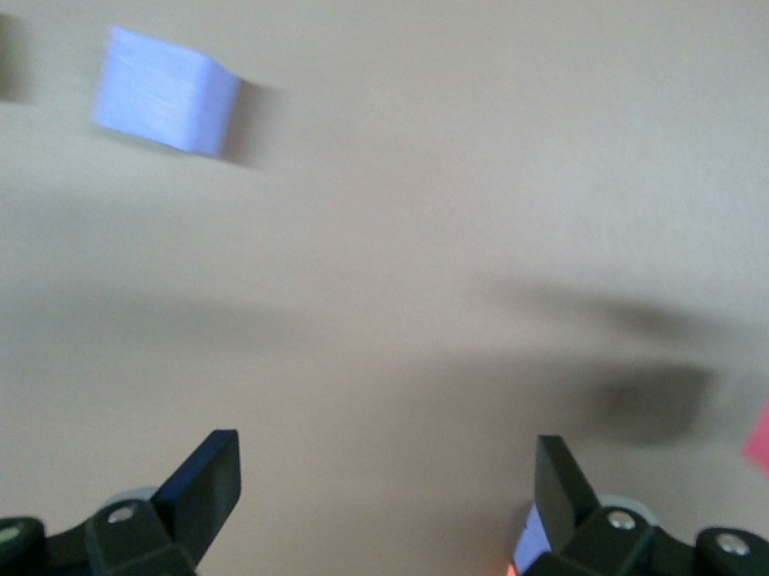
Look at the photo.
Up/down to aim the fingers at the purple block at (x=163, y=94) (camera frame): Up.
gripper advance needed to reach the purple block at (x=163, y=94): 169 millimetres.
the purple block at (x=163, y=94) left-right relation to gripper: Left.
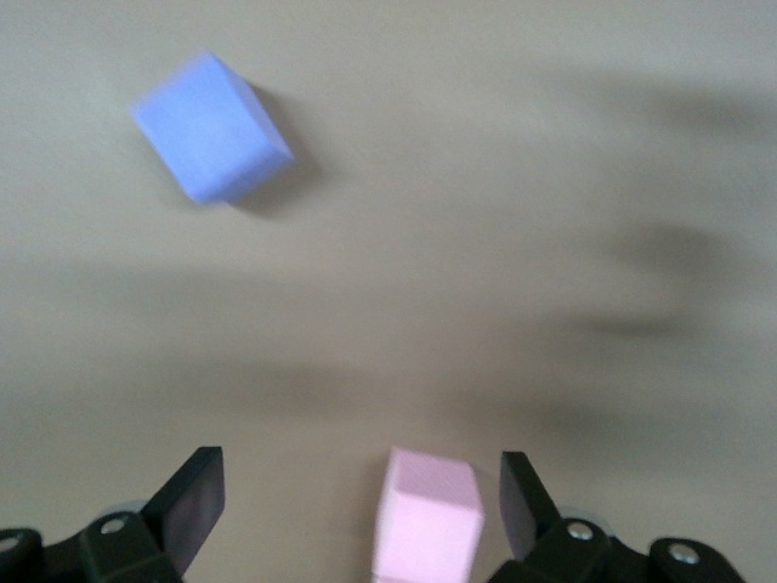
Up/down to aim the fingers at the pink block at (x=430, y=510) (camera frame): Down.
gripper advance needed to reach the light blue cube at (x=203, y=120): 110 millimetres.
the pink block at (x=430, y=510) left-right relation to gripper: Right.
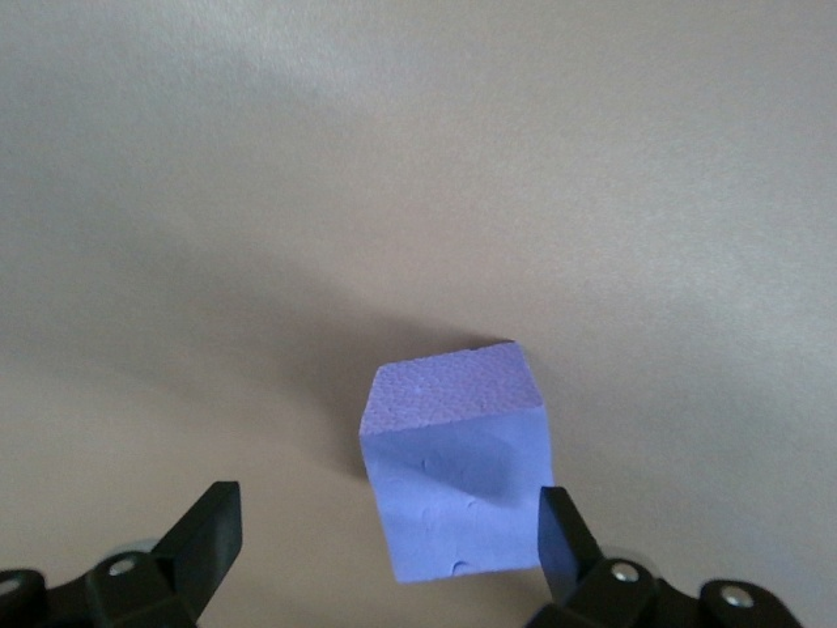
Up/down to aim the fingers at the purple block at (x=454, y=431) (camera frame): Up.
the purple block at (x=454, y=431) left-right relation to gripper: Right.
